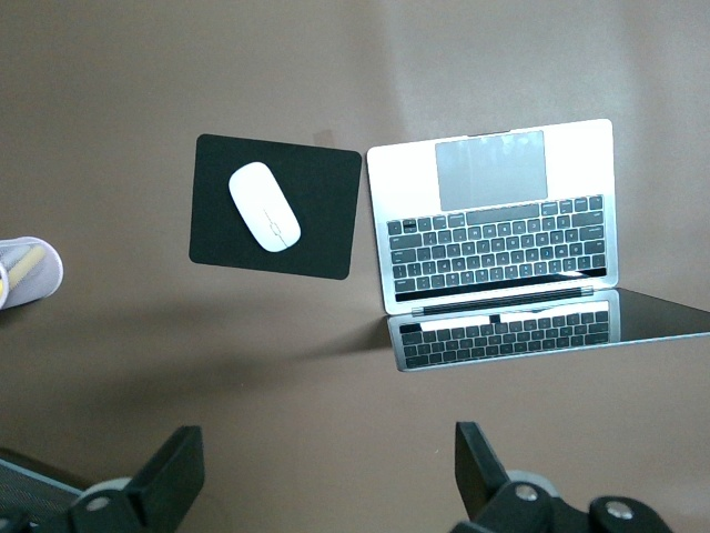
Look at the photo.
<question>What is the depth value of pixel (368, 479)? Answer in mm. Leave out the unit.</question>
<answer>590</answer>
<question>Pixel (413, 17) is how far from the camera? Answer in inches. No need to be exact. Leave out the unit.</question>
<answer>20</answer>
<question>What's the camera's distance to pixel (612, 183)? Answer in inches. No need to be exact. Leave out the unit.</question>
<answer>21</answer>
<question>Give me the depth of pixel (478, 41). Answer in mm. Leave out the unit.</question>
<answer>513</answer>
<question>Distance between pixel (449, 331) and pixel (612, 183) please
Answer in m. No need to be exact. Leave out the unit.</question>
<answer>0.30</answer>
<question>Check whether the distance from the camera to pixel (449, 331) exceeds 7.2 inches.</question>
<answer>yes</answer>
